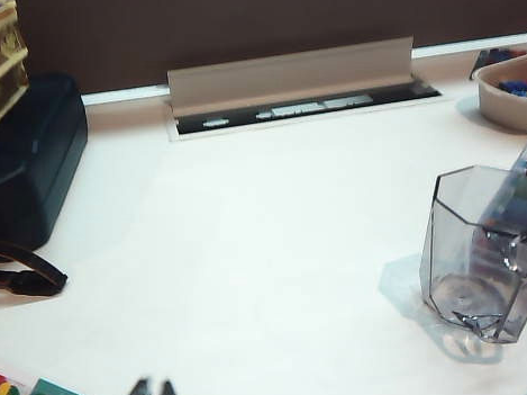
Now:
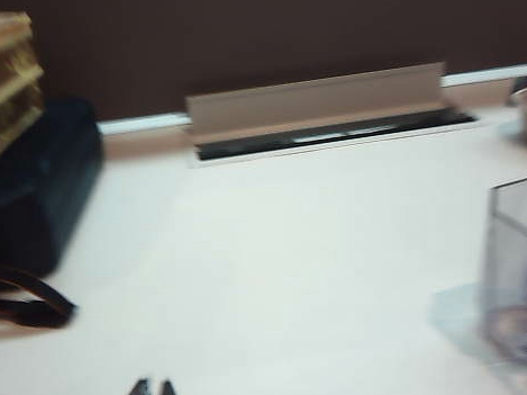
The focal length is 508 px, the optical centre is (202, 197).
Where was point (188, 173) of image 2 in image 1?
[169, 147]
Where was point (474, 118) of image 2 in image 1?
[439, 92]
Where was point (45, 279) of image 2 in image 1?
[37, 251]
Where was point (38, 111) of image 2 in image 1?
[23, 89]
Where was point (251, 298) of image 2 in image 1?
[224, 269]
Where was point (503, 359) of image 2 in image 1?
[439, 322]
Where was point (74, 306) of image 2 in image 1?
[65, 276]
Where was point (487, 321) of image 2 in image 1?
[427, 288]
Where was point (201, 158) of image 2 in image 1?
[182, 131]
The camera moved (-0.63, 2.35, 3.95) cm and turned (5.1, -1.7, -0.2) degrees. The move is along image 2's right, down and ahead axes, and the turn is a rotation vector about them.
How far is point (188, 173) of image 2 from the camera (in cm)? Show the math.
In image 1: (169, 147)
Lens distortion: small
With the camera's turn undone = (169, 147) rotated by (-5.1, 1.7, 0.2) degrees = (184, 192)
Parallax in y = 192 − 173 = 19 px
Pixels from centre = 192 − 197 = -5 px
Depth = (focal length × move down − pixels from centre × move ahead) / parallax = (508 × 2.35 − (-5) × 3.95) / 19 = (1193.8 − (-19.75)) / 19 = 1213.55 / 19 = 63.9 cm
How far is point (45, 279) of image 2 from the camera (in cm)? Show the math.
In image 1: (37, 251)
Lens distortion: small
With the camera's turn undone = (37, 251) rotated by (-5.1, 1.7, 0.2) degrees = (51, 296)
Parallax in y = 296 − 279 = 17 px
Pixels from centre = 296 − 197 = 99 px
Depth = (focal length × move down − pixels from centre × move ahead) / parallax = (508 × 2.35 − 99 × 3.95) / 17 = (1193.8 − 391.05) / 17 = 802.75 / 17 = 47.2 cm
